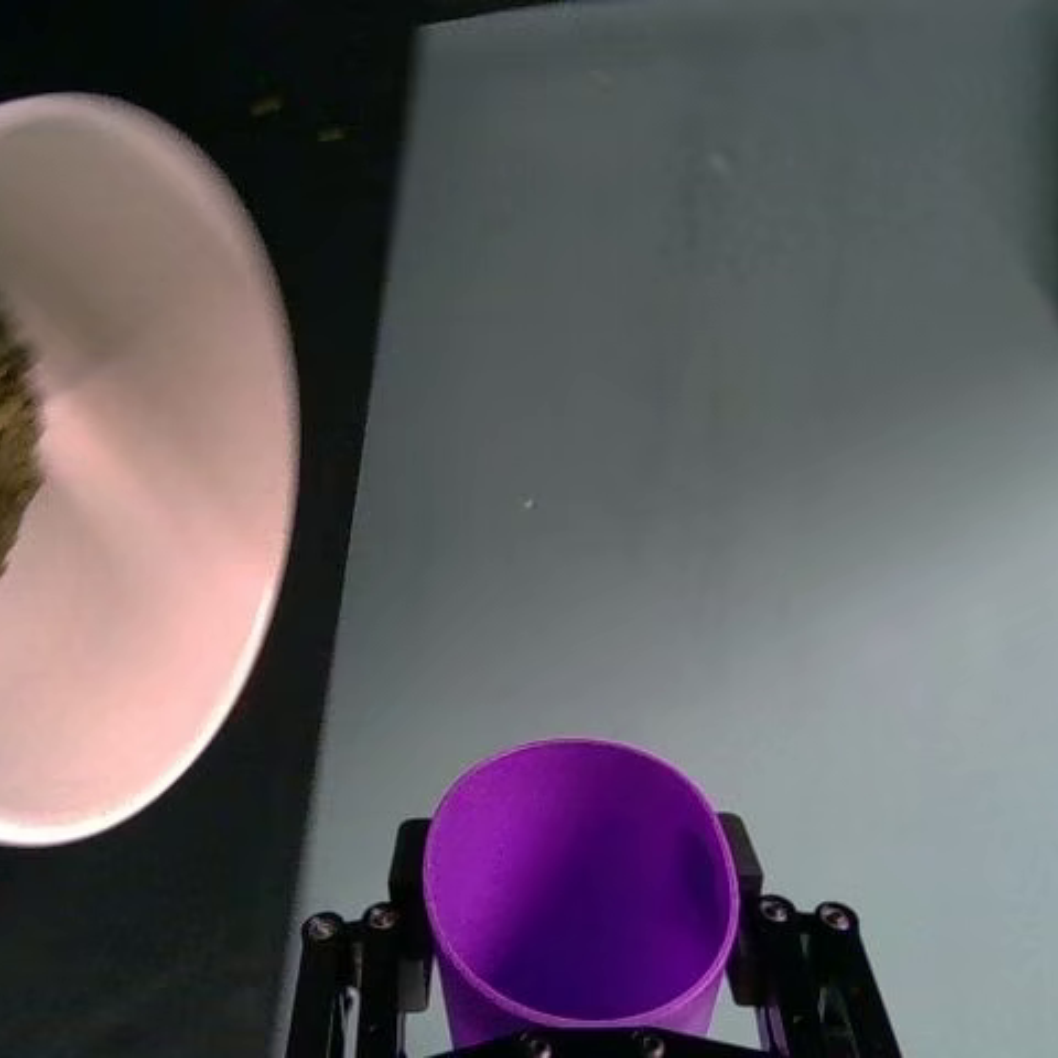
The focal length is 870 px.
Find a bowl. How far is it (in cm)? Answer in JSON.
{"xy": [29, 726], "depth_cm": 17.9}
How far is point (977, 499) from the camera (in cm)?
70.1
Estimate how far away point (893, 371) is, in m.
0.727
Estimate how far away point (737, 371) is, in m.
0.748
